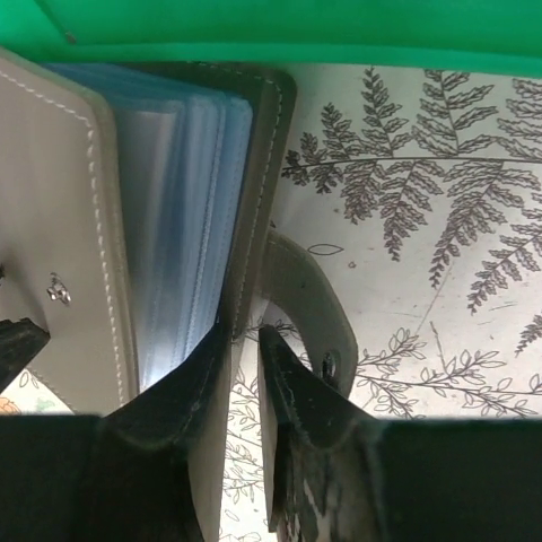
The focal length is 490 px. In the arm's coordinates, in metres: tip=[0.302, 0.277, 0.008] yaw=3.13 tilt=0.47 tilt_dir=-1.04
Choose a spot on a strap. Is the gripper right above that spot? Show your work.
Strap: at (296, 287)
Going straight down, the gripper lands at: (243, 336)
Offset right in the image ~ 0.016 m
Offset up in the image ~ 0.019 m
Image right, in the arm's axes = (cos(yaw), sin(yaw)) = (cos(3.13), sin(3.13)) = (-1.000, 0.012)
Image up, in the arm's axes = (-sin(yaw), cos(yaw)) = (-0.012, -1.000)
Move = offset right * image right + offset up * image up = 0.016 * (-1.000, 0.012) + 0.019 * (-0.012, -1.000) = (-0.016, -0.019) m
New position = tip + move = (0.302, 0.277) + (-0.016, -0.019) = (0.286, 0.258) m
Length of the move = sqrt((-0.016)**2 + (-0.019)**2) = 0.025 m
Lined up (within 0.02 m)? 0.025 >= 0.02, so no
